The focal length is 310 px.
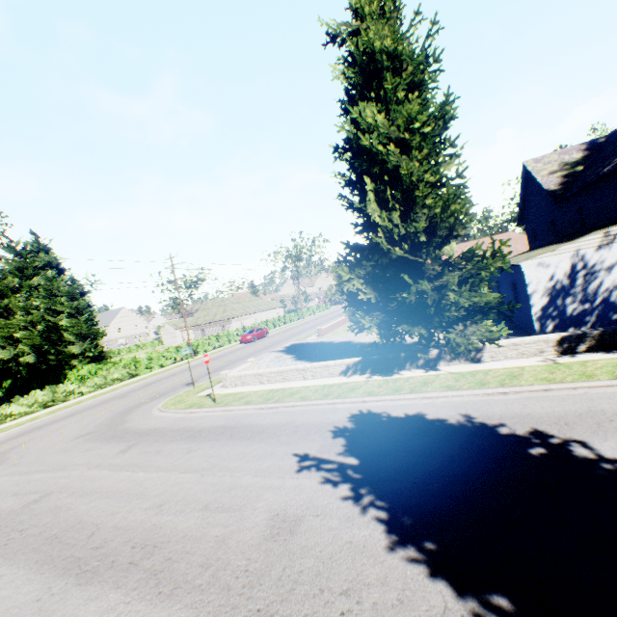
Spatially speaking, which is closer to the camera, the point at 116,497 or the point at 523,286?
the point at 116,497

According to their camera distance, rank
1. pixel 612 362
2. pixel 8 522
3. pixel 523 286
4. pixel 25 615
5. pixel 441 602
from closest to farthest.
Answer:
pixel 441 602
pixel 25 615
pixel 8 522
pixel 612 362
pixel 523 286

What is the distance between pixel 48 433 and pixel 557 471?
2054 centimetres

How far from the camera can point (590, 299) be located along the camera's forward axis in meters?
13.2

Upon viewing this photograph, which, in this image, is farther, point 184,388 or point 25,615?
point 184,388

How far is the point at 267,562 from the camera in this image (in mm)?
4828

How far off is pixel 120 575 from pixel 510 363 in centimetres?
1224

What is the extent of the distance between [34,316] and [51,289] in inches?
235

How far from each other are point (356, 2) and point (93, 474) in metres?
20.0

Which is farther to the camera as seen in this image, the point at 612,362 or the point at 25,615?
the point at 612,362

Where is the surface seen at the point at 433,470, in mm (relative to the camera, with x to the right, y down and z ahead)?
(2504, 3258, 6188)

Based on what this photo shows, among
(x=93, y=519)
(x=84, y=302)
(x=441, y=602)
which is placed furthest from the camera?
(x=84, y=302)

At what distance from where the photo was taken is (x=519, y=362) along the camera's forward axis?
1100 centimetres

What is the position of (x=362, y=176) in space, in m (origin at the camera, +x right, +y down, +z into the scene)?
(2.27, -5.58, 13.08)

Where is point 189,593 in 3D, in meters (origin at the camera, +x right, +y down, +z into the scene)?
(-1.77, 4.23, 4.58)

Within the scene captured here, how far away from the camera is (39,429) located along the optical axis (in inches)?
666

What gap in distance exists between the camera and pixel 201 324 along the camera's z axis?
60938mm

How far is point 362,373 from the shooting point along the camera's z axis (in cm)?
1377

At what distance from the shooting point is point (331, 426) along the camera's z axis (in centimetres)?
930

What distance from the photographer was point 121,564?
17.9 ft

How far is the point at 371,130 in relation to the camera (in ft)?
38.8

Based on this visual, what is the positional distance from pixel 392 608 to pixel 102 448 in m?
11.9

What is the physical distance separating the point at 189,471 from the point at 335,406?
196 inches
